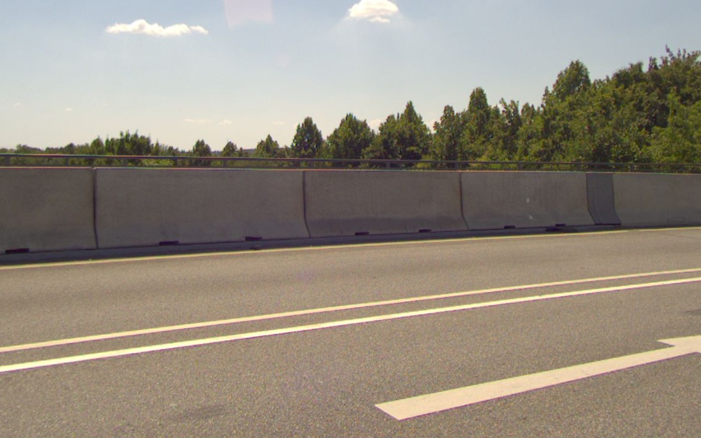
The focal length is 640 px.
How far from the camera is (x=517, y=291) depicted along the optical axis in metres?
7.30

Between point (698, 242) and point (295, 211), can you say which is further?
point (698, 242)

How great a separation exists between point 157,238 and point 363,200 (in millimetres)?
3797

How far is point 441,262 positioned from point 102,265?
4.39 m

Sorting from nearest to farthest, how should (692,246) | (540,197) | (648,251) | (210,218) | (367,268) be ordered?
(367,268), (210,218), (648,251), (692,246), (540,197)

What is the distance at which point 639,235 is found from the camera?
1255cm

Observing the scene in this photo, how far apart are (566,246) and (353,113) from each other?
66399 mm

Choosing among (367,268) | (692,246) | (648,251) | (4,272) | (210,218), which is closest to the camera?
(4,272)

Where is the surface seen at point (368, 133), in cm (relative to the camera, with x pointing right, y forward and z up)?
(175, 6275, 807)

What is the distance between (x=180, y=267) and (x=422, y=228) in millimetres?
5483

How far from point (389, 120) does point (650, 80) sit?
35757 millimetres

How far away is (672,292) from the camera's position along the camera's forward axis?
24.7ft

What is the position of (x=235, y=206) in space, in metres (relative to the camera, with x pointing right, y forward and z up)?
(-1.87, 10.26, 0.19)

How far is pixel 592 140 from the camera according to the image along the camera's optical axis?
21922 millimetres

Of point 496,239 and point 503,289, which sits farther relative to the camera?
point 496,239

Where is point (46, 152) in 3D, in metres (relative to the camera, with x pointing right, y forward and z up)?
(-5.60, 11.25, 1.17)

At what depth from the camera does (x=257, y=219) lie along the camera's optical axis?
10435mm

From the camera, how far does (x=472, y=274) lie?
8.09m

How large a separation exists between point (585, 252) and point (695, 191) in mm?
7809

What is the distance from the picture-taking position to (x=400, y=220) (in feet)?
39.3

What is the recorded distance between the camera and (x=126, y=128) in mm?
55217

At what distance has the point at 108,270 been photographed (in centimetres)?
731

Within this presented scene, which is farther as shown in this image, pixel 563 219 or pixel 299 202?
pixel 563 219
